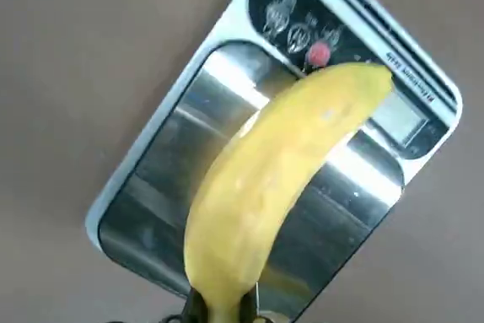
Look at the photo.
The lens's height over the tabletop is 20 cm.
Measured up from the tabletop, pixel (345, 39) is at 2 cm.
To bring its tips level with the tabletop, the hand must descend 7 cm.
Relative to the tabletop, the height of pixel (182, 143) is 2 cm.
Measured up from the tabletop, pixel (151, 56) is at 0 cm.
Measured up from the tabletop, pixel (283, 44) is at 2 cm.
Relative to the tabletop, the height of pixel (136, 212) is 2 cm.
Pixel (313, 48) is 2 cm above the tabletop.
